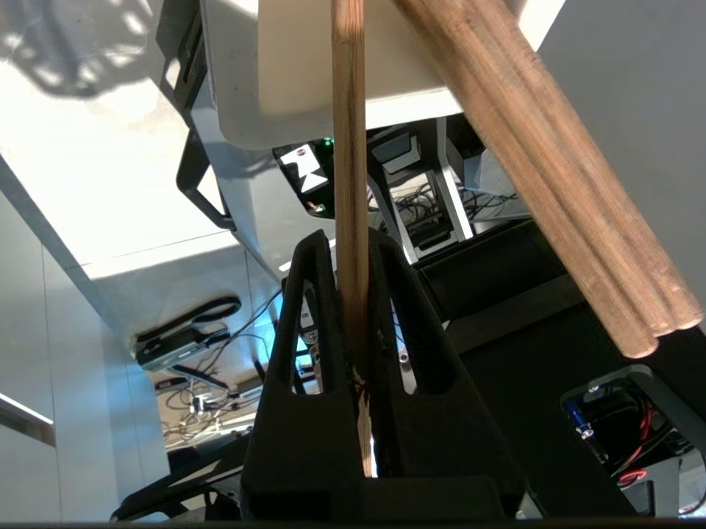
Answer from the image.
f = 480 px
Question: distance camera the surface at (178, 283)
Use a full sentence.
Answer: The surface at (178, 283) appears at a camera distance of 1151 millimetres.

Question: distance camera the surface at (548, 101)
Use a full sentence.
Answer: The surface at (548, 101) appears at a camera distance of 116 millimetres.

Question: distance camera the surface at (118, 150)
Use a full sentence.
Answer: The surface at (118, 150) appears at a camera distance of 776 millimetres.

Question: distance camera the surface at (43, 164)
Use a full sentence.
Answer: The surface at (43, 164) appears at a camera distance of 740 millimetres.

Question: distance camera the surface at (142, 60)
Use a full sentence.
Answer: The surface at (142, 60) appears at a camera distance of 662 millimetres.

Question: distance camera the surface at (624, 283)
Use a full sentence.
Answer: The surface at (624, 283) appears at a camera distance of 110 millimetres.

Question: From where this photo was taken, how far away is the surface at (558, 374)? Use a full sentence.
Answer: The camera's distance to the surface at (558, 374) comes out to 329 millimetres.

